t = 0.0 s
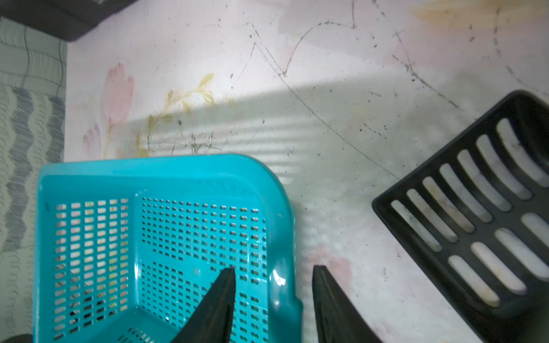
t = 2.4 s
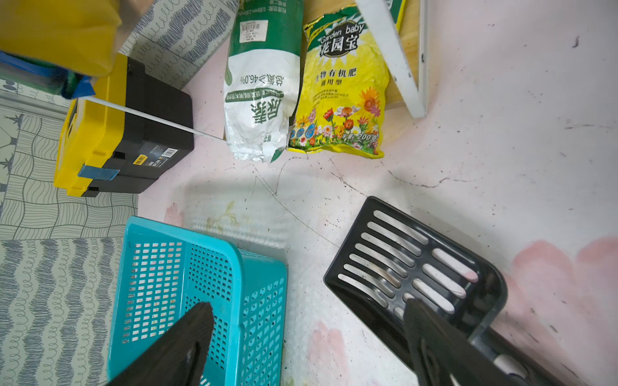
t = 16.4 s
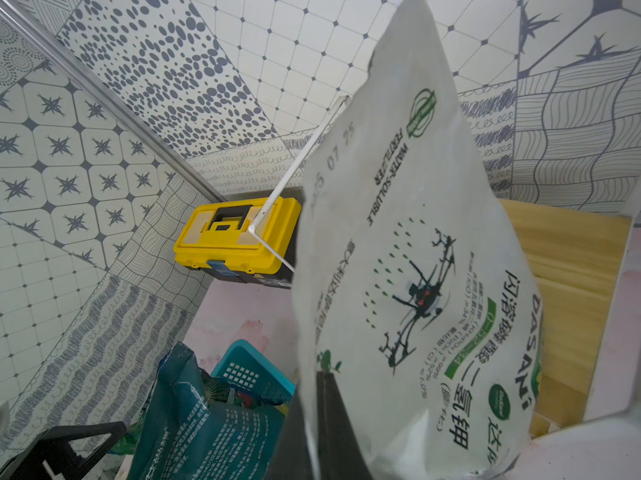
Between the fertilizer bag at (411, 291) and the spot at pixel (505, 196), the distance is 48.7 cm.
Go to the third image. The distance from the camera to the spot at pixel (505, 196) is 51.7 cm.
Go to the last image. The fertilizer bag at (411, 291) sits 14.8 cm from the camera.
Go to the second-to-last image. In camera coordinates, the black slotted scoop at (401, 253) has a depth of 20.3 cm.
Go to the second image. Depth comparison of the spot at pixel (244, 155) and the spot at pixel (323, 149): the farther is the spot at pixel (244, 155).
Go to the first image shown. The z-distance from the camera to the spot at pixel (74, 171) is 17.0 cm.
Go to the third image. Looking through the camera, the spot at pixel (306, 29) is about 38.5 cm away.
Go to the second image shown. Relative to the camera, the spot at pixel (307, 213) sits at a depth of 28.4 cm.
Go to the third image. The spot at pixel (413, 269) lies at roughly 14.8 cm from the camera.
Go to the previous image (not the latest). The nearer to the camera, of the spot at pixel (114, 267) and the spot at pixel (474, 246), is the spot at pixel (474, 246).
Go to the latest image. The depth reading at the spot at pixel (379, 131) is 11.2 cm.
